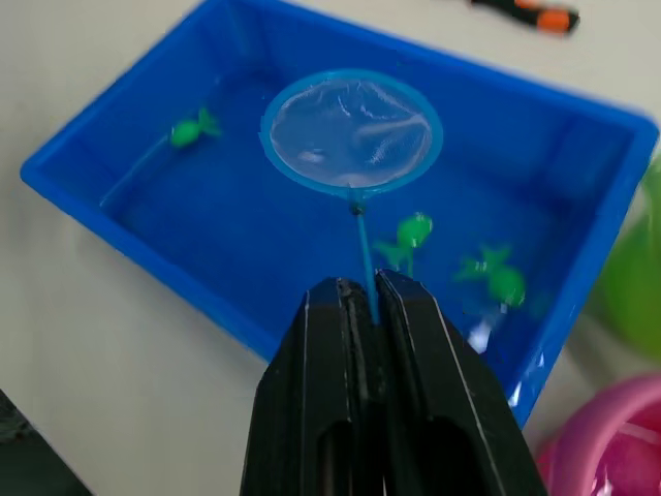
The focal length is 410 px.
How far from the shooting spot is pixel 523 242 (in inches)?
9.34

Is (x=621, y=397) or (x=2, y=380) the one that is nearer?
(x=621, y=397)

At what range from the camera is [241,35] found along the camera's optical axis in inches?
12.20

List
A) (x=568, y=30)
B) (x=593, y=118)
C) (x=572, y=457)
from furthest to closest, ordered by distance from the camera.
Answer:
(x=568, y=30) → (x=593, y=118) → (x=572, y=457)

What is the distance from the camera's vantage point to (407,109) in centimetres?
18.1

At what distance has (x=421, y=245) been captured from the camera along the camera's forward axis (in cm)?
24.3

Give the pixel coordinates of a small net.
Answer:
[351, 131]

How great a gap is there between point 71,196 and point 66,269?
87 millimetres

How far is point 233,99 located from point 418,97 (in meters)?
0.191

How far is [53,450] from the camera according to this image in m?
0.244

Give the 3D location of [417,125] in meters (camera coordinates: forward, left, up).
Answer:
(0.175, -0.038, 0.052)

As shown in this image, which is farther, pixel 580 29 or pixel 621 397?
pixel 580 29

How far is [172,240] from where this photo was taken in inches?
10.96

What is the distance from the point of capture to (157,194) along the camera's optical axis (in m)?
0.298

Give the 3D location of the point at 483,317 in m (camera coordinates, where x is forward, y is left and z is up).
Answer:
(0.221, -0.085, -0.040)

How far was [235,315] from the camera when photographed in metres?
0.185

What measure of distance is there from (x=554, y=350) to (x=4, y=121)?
0.496 metres

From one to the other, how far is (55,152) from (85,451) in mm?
181
